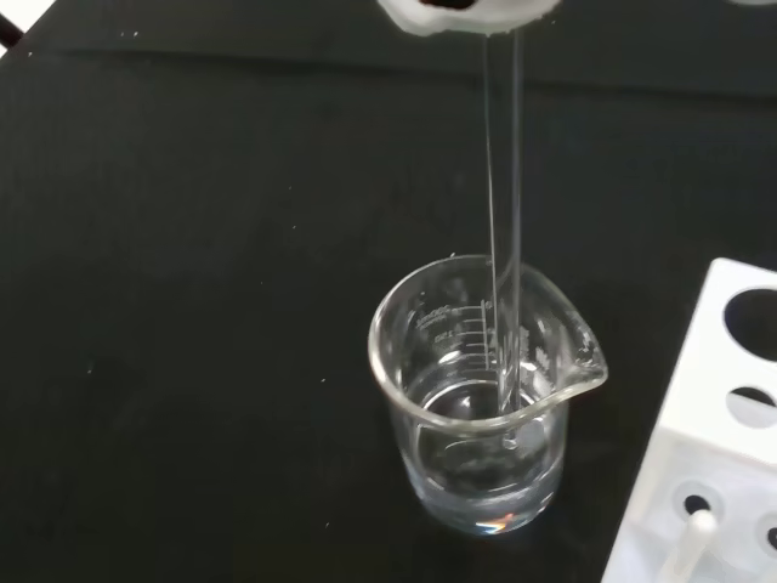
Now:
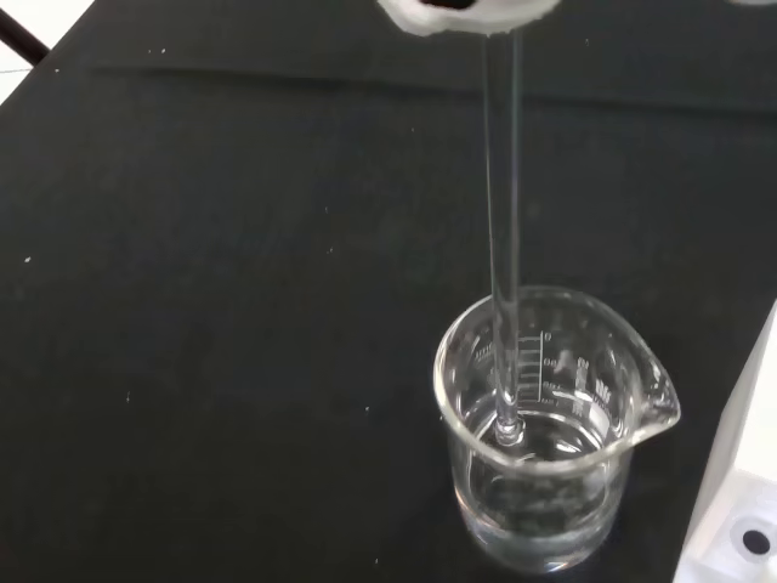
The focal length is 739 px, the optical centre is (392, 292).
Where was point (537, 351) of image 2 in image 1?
[479, 320]
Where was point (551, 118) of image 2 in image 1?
[515, 100]
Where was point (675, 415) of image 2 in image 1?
[602, 377]
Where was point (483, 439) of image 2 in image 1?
[429, 408]
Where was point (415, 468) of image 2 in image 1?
[368, 438]
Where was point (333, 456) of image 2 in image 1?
[288, 426]
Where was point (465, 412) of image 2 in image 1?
[407, 383]
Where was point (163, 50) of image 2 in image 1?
[136, 32]
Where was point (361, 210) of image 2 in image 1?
[325, 190]
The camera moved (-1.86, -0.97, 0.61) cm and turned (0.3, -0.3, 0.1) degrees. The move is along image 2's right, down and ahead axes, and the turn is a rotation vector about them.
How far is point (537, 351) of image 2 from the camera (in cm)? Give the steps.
Match in image 1: (479, 320)
Lens distortion: small
With the camera's turn undone = (479, 320) rotated by (-0.3, 0.3, -0.1) degrees = (483, 324)
Disparity in x = 483 - 537 = -54 px
Pixels from centre = 483 - 392 = 91 px
Depth = (focal length × move right - pixels from centre × move ahead) / disparity = (739 × (-1.86) - 91 × 0.61) / (-54) = (-1374.54 - 55.51) / (-54) = -1430.05 / (-54) = 26.5 cm
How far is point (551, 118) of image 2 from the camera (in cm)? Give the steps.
Match in image 1: (515, 100)
Lens distortion: small
With the camera's turn undone = (515, 100) rotated by (-0.3, 0.3, -0.1) degrees = (518, 104)
Disparity in x = 518 - 551 = -33 px
Pixels from centre = 518 - 392 = 126 px
Depth = (focal length × move right - pixels from centre × move ahead) / disparity = (739 × (-1.86) - 126 × 0.61) / (-33) = (-1374.54 - 76.86) / (-33) = -1451.4 / (-33) = 44.0 cm
